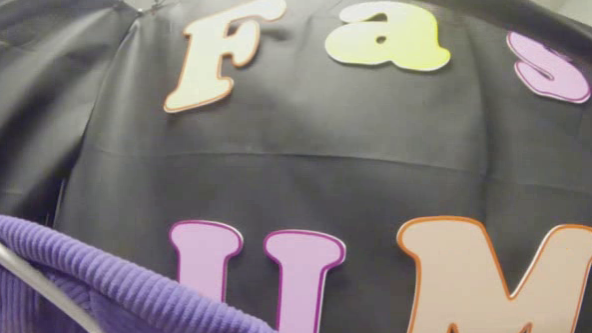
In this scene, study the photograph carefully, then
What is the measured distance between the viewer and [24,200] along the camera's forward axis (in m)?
0.49

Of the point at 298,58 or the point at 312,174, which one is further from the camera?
the point at 298,58

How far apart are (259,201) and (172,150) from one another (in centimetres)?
23.2

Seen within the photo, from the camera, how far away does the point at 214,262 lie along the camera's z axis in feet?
1.57

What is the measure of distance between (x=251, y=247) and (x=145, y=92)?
20.41 inches

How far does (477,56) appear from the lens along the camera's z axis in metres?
0.53

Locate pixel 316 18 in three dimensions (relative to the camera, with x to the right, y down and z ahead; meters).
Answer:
(0.046, -0.389, 0.658)

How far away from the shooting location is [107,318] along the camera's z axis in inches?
4.29

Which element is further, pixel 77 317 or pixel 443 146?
pixel 443 146

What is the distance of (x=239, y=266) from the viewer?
465 mm

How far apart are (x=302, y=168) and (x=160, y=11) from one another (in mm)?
884

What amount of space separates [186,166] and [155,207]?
10.5 cm

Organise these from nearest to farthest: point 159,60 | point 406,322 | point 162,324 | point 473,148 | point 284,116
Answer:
point 162,324 < point 406,322 < point 473,148 < point 284,116 < point 159,60

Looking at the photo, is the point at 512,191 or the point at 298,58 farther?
the point at 298,58

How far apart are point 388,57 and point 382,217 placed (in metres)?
0.35

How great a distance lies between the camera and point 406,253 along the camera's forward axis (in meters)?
0.40

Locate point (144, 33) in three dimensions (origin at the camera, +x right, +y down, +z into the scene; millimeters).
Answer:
(-467, -508, 855)

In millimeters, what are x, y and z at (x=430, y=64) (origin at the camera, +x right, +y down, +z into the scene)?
(242, -225, 529)

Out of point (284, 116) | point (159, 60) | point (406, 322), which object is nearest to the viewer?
point (406, 322)

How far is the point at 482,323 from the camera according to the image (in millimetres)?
331

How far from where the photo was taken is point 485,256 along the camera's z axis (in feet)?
1.17

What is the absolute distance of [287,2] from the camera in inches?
28.27

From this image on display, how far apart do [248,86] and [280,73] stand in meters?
0.07
